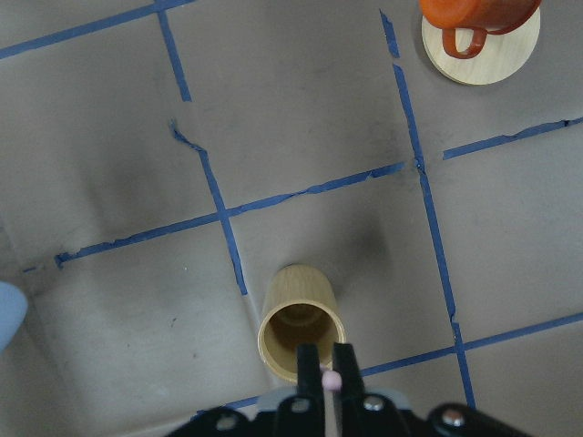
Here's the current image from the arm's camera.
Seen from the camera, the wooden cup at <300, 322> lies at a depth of 50.5 centimeters.
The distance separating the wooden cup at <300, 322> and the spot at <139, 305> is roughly 19.5 centimeters.
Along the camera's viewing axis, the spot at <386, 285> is 50.9 centimeters out.
